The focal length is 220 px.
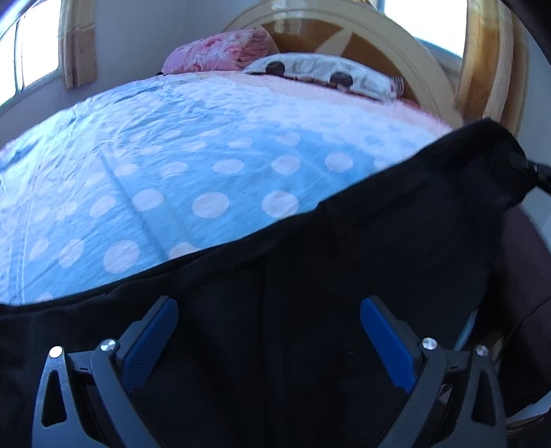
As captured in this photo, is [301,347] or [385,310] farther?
[301,347]

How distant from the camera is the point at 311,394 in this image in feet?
0.289

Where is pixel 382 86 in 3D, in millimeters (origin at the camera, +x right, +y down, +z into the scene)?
(350, -450, 550)

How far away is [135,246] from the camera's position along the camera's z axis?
0.141m

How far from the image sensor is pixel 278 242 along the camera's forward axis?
0.140m

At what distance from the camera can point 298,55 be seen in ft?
2.145

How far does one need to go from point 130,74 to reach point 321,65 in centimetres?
178.9

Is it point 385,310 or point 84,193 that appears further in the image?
point 84,193

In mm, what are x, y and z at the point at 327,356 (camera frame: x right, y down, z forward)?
(29, 72, 102)

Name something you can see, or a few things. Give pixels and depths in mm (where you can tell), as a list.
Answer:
- blue polka-dot cover (167, 161): 224 mm
- pink pillow (217, 50): 806 mm
- curved wooden headboard (400, 35)
- white pillow (325, 69): 618 mm

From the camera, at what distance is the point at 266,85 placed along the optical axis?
570 mm

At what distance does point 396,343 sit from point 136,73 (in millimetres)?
2313

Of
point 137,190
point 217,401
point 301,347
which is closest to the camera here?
point 217,401

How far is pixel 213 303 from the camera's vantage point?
0.373ft

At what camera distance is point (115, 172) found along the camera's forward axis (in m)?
0.206

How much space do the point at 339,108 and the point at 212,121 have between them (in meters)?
0.258

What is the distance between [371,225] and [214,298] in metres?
0.124

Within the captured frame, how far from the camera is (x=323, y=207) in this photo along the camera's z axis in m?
0.159
